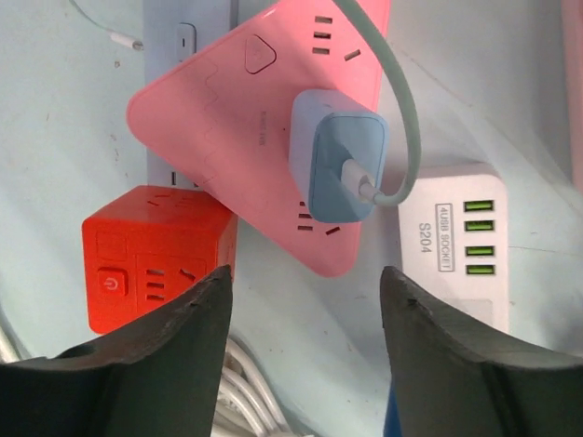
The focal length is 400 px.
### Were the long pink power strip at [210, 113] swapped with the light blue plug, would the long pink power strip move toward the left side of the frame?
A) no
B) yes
A) no

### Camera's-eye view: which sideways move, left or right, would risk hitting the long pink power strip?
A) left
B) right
A) left

